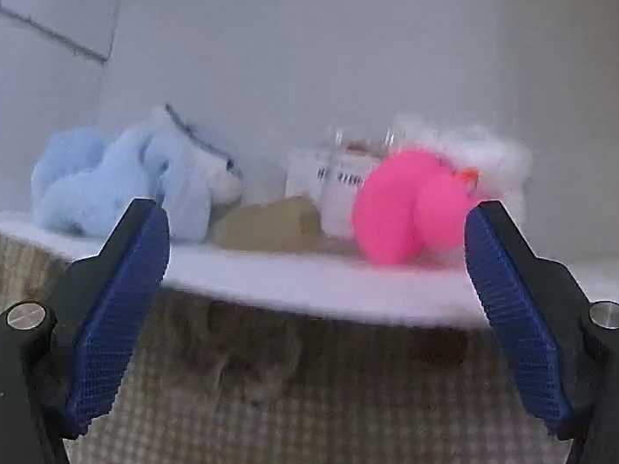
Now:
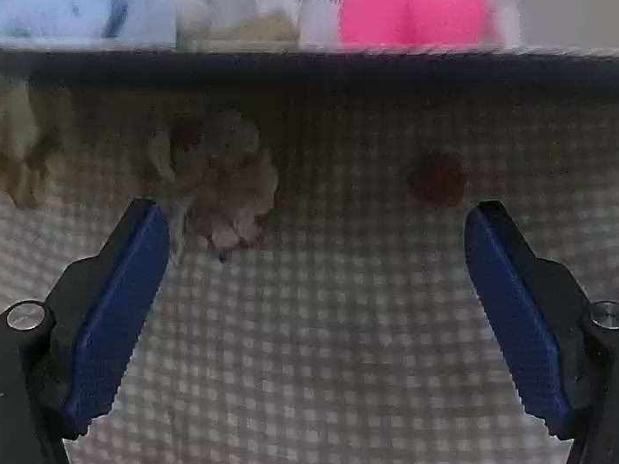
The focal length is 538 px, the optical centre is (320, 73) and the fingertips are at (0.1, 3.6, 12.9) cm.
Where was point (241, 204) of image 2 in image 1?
[270, 364]
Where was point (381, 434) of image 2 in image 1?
out of view
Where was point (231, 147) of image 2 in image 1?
[261, 318]
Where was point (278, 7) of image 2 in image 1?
[301, 191]
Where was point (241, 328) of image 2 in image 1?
out of view
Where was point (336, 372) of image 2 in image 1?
out of view
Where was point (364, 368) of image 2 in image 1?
out of view
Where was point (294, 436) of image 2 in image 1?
out of view
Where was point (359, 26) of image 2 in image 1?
[370, 228]
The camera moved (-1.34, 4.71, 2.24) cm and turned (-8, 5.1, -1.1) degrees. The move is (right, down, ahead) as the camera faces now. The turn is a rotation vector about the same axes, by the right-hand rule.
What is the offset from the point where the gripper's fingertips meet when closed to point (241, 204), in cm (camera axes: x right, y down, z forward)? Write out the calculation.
Match in image 1: (270, 364)
Lens distortion: too large to triangulate
Depth by eye ~ 21.2 cm
Right of the camera ~ -3.2 cm
Down from the camera ~ 5.3 cm
Offset = (right, down, depth) - fingertips = (-3.2, 5.3, 21.2) - (0.1, 3.6, 12.9) = (-3.3, 1.7, 8.3) cm
Between the fingers? no
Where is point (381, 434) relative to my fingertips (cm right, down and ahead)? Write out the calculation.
Match in image 1: out of view, so can't triangulate
Depth by eye ~ 14.9 cm
Right of the camera ~ 2.0 cm
Down from the camera ~ 12.0 cm
Offset = (right, down, depth) - fingertips = (2.0, 12.0, 14.9) - (0.1, 3.6, 12.9) = (1.9, 8.4, 2.0) cm
Between the fingers? no
